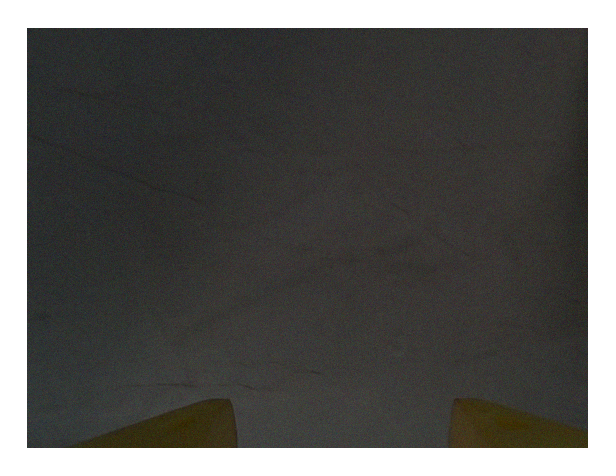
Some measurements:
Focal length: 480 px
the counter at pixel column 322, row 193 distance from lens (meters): 0.19
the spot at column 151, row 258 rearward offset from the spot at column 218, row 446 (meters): 0.09
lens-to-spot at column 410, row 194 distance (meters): 0.20
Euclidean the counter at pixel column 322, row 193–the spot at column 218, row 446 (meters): 0.12
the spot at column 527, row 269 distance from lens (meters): 0.23
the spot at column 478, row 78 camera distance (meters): 0.20
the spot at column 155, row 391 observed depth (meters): 0.17
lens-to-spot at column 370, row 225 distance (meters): 0.20
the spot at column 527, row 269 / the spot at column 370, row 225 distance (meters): 0.09
